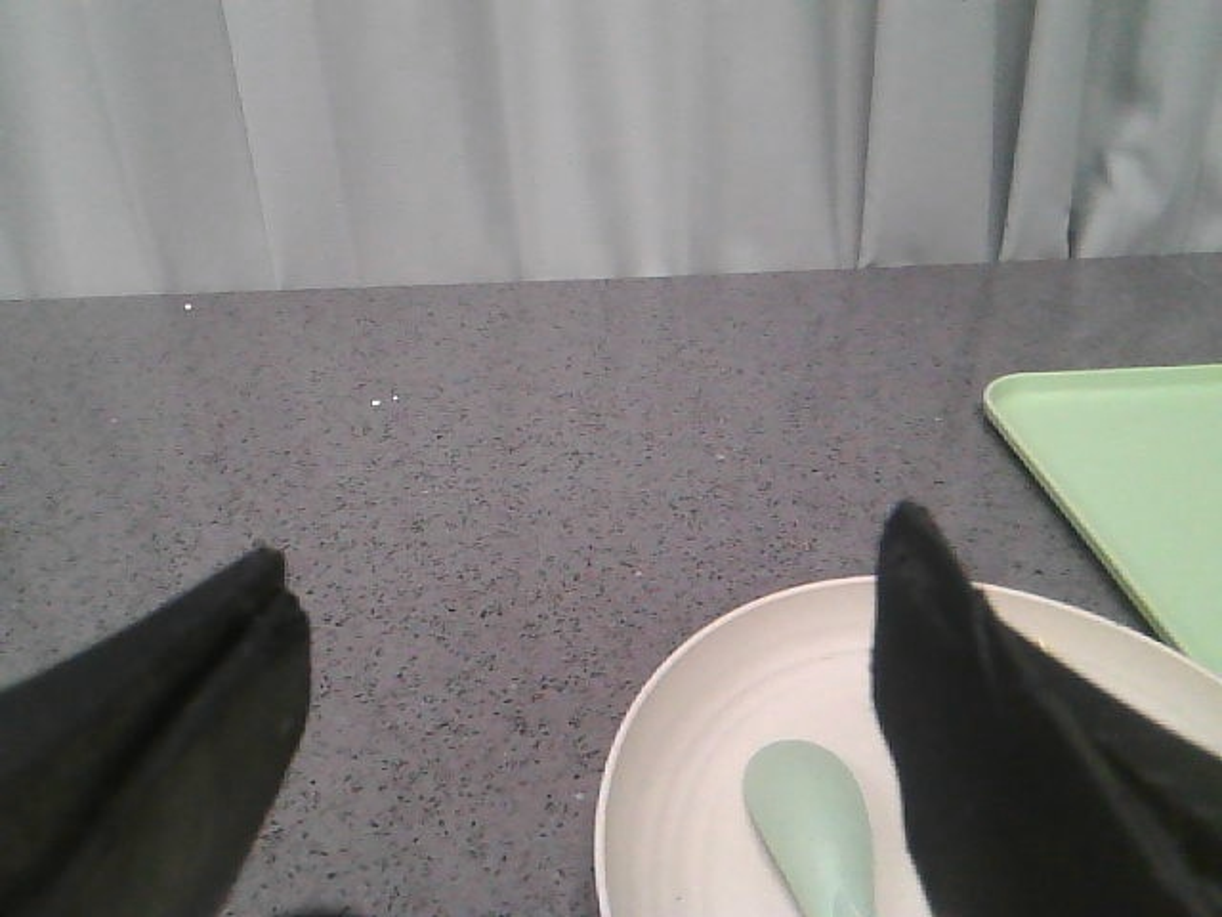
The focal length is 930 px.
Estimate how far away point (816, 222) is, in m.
0.700
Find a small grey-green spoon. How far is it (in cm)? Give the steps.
Location: (799, 791)
Endpoints: (768, 847), (866, 814)
Size in pixels = sqrt((866 - 768)^2 + (847 - 814)^2) = 103 px
Actual size: about 3.2 cm
Depth = focal length * actual size / size in pixels = 930 * 3.2 / 103 = 28.9 cm
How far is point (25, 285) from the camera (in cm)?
69.4
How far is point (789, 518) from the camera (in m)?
0.444
